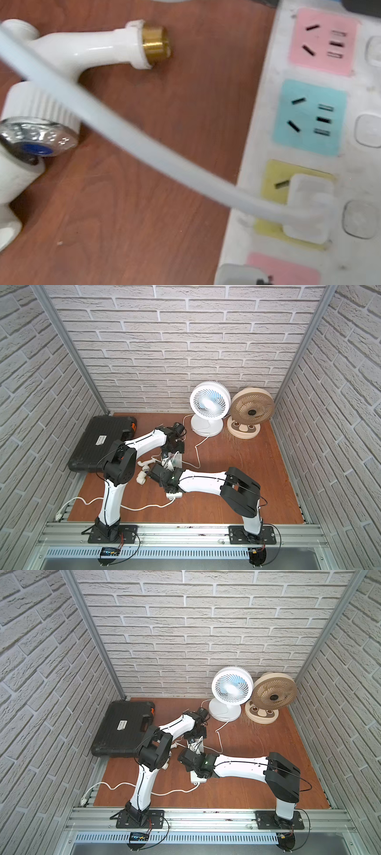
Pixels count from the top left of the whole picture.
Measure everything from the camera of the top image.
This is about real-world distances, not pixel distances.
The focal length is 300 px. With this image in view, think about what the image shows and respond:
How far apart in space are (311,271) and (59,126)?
14.4cm

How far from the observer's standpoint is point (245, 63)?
188 mm

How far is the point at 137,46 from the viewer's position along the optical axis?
180 millimetres

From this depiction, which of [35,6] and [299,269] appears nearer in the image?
[299,269]

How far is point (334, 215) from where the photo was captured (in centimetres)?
12.3

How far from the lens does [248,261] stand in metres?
0.127

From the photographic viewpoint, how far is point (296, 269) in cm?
12.2

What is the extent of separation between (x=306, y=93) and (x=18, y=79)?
0.187 meters

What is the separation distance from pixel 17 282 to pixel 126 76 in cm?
12.6

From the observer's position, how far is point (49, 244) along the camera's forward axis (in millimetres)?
187

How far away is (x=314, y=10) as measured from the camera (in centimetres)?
14.7

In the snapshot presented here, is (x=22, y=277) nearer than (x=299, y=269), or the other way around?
(x=299, y=269)

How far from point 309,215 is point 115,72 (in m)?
0.148

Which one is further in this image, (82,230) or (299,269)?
(82,230)

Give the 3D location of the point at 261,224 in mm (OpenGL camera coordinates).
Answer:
(32, -34, -129)

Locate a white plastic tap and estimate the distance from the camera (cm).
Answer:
(86, 47), 18.9 cm

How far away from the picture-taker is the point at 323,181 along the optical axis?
12.6 cm

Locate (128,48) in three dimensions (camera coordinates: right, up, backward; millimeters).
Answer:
(-34, 52, -183)

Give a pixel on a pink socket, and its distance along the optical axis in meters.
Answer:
(305, 278), 0.120 meters
